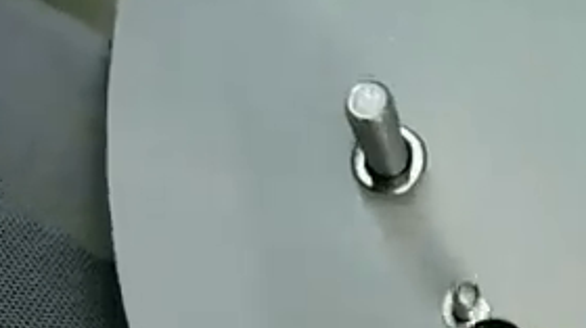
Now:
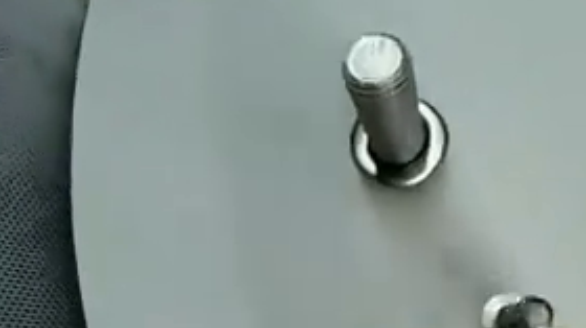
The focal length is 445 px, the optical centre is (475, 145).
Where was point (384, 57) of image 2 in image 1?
[374, 99]
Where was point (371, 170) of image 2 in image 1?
[367, 182]
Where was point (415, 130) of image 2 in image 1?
[401, 151]
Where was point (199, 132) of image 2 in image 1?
[222, 159]
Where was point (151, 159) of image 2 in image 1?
[180, 182]
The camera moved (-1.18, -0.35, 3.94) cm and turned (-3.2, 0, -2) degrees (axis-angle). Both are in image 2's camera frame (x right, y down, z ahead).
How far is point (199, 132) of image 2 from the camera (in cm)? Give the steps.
Same point in image 1: (222, 159)
Lens distortion: too large to triangulate
Estimated depth ≈ 18.2 cm
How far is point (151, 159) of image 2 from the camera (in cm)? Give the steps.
Same point in image 1: (180, 182)
Lens distortion: too large to triangulate
Estimated depth ≈ 17.5 cm
